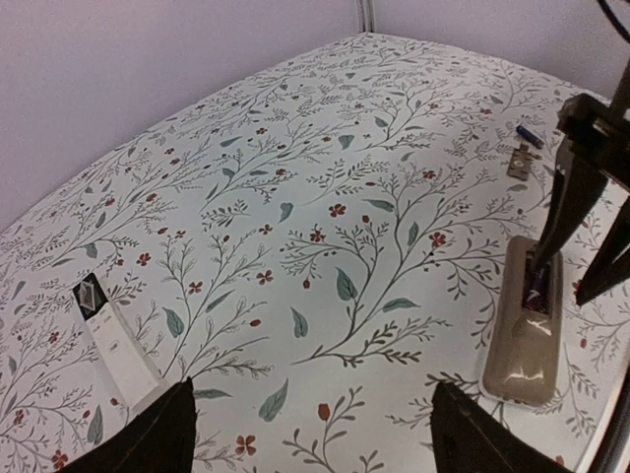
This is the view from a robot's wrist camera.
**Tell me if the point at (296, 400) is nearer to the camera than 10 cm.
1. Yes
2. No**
2

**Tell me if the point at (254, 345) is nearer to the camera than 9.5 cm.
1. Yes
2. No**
2

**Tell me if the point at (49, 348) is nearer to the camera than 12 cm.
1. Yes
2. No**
2

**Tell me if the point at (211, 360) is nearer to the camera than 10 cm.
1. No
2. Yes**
1

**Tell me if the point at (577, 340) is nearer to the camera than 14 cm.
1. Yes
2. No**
2

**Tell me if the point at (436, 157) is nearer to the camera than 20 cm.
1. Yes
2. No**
2

